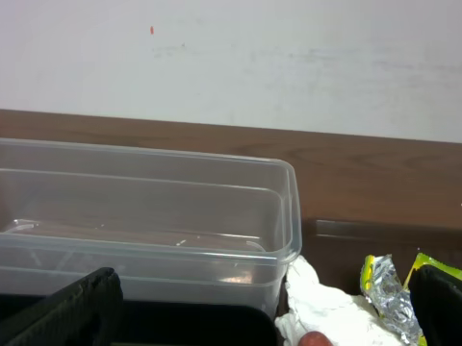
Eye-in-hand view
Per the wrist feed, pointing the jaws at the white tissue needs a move down.
